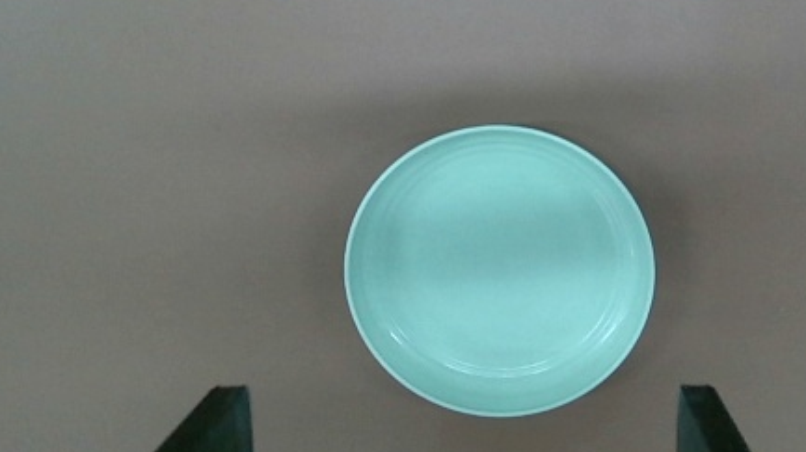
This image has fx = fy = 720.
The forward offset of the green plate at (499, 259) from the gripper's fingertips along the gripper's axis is 31.2 cm.
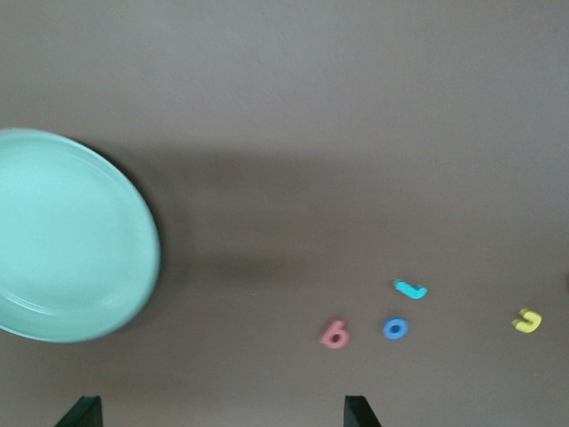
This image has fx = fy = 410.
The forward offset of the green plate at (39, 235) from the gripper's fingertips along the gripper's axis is 22.2 cm.
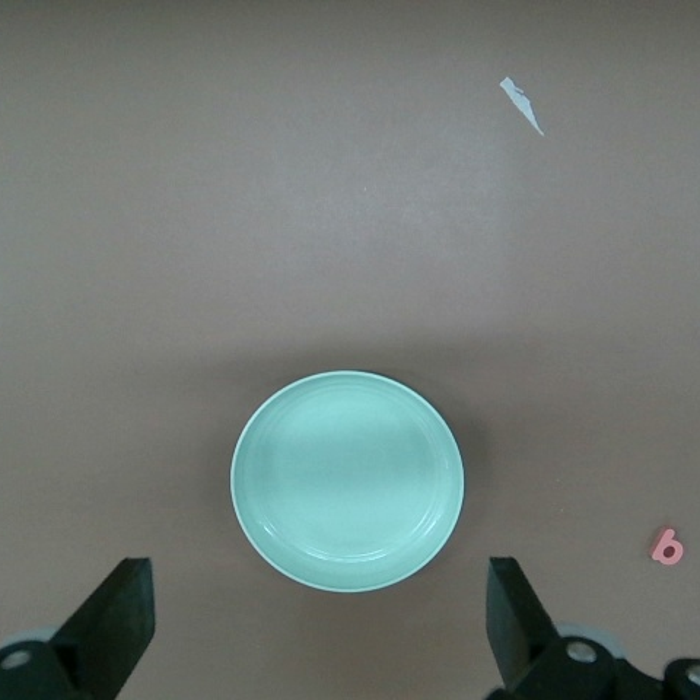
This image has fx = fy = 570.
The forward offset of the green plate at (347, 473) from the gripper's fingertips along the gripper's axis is 33.0 cm.
